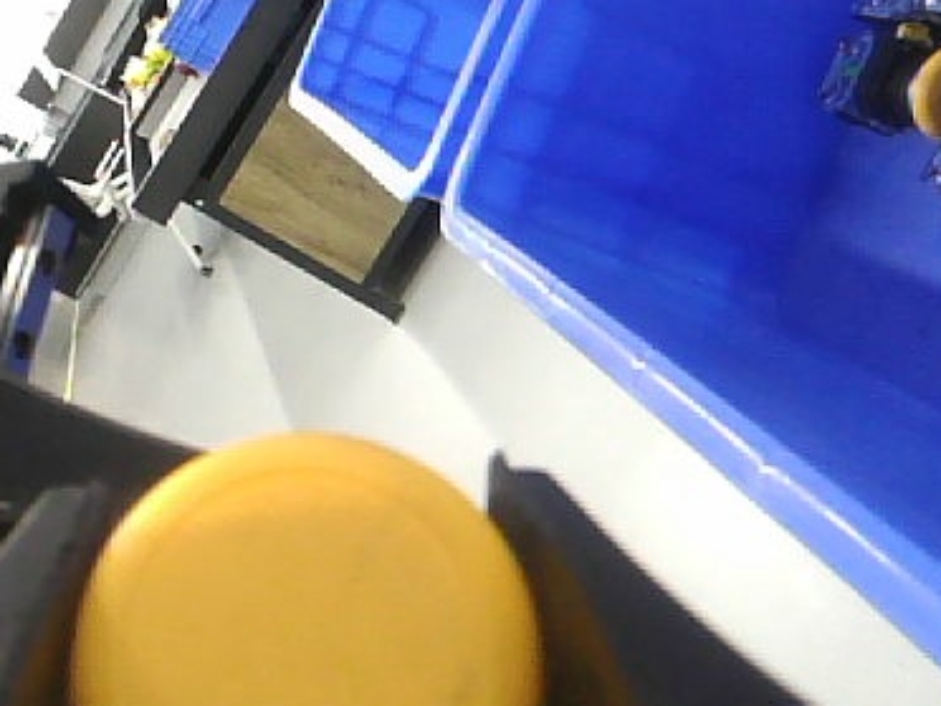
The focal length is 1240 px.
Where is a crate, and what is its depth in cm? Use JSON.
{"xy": [876, 358], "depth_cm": 49.4}
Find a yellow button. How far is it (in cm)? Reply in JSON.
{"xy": [309, 656], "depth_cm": 9.1}
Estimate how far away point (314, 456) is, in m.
0.101
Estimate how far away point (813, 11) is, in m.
0.552
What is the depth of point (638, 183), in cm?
55.6
